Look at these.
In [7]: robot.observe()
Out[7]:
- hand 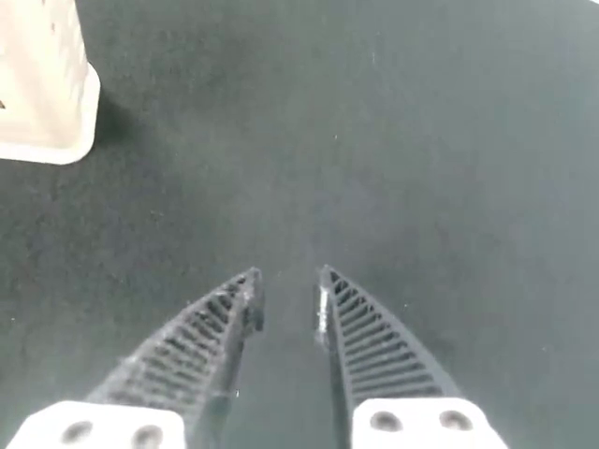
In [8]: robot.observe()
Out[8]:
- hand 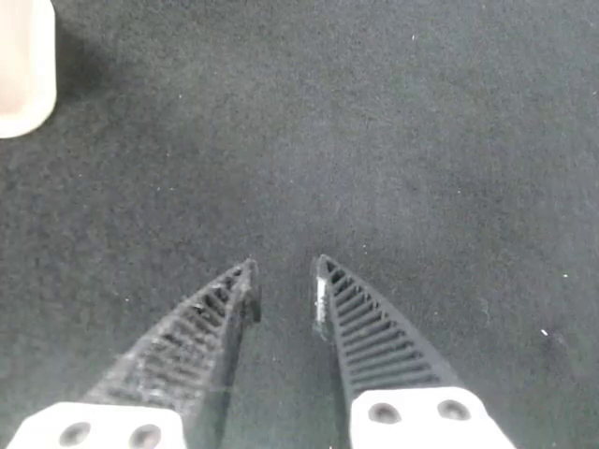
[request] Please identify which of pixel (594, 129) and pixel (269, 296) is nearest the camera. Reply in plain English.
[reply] Looking at pixel (594, 129) and pixel (269, 296), what sits nearer the lens is pixel (269, 296).
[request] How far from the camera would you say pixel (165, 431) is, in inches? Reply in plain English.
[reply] The picture puts pixel (165, 431) at a depth of 2.9 in.
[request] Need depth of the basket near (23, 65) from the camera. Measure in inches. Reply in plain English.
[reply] The camera's distance to the basket near (23, 65) comes out to 6.2 in.
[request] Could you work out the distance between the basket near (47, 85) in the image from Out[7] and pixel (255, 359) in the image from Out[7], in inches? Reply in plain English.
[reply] The 3D distance between the basket near (47, 85) in the image from Out[7] and pixel (255, 359) in the image from Out[7] comes to 6.9 in.
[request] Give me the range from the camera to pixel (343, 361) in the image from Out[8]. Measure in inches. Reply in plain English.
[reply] The estimated depth of pixel (343, 361) in the image from Out[8] from the camera is 3.7 in.
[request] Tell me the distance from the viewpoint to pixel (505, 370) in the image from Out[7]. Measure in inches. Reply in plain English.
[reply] As far as I can tell, pixel (505, 370) in the image from Out[7] is 11.4 in from the camera.
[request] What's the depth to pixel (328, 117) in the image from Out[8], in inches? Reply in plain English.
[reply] The z-distance from the camera to pixel (328, 117) in the image from Out[8] is 7.6 in.
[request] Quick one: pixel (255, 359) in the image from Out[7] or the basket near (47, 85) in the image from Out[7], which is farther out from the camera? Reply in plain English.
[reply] Comparing the basket near (47, 85) in the image from Out[7] with pixel (255, 359) in the image from Out[7], the object at greater depth is pixel (255, 359) in the image from Out[7].
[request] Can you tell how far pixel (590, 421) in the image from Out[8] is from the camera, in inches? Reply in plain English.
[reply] From where the picture was taken, pixel (590, 421) in the image from Out[8] is about 7.1 in away.
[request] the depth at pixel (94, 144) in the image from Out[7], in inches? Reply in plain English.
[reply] Pixel (94, 144) in the image from Out[7] sits 10.0 in from the camera.
